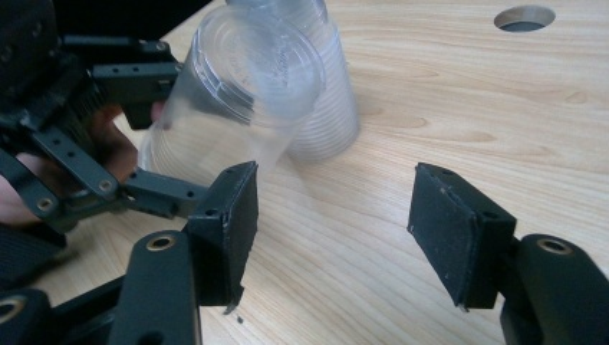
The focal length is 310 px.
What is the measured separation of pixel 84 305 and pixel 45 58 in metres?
0.15

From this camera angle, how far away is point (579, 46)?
0.26 metres

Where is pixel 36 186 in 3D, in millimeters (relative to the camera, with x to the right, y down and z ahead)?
(-112, 6, 129)

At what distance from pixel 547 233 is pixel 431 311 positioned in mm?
82

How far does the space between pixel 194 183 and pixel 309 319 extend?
0.362 ft

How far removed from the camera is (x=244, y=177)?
91 millimetres

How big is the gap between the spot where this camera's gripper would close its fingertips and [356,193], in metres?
0.13

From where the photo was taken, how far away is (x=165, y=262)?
0.201 ft

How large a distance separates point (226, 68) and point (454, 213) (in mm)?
100

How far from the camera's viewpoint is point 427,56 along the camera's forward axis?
314mm

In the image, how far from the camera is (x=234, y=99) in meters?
0.13

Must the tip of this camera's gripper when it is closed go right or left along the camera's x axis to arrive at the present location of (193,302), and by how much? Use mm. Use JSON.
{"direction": "left", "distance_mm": 28}

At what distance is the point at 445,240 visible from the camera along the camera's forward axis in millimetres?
82

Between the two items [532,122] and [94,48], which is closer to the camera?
[94,48]

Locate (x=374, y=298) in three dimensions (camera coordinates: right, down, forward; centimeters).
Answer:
(4.2, 7.5, 18.5)

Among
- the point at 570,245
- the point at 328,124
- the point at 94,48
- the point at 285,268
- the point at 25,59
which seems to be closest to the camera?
the point at 570,245

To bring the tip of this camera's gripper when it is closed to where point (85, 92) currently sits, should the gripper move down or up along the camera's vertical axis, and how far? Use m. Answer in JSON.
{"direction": "up", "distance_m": 0.048}

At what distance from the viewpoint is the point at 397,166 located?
24.0 cm

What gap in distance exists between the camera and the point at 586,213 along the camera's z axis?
0.18 m

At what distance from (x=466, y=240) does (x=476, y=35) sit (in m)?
0.32

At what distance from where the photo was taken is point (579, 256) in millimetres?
63

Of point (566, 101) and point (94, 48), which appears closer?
point (94, 48)

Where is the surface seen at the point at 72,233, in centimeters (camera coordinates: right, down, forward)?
(-22.2, 5.9, 29.7)

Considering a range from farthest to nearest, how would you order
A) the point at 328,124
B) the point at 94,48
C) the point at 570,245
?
the point at 328,124 → the point at 94,48 → the point at 570,245

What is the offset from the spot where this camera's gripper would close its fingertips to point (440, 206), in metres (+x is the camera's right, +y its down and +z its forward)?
(0.028, 0.003, -0.027)

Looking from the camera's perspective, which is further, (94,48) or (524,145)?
(524,145)

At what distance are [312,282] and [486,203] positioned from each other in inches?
5.79
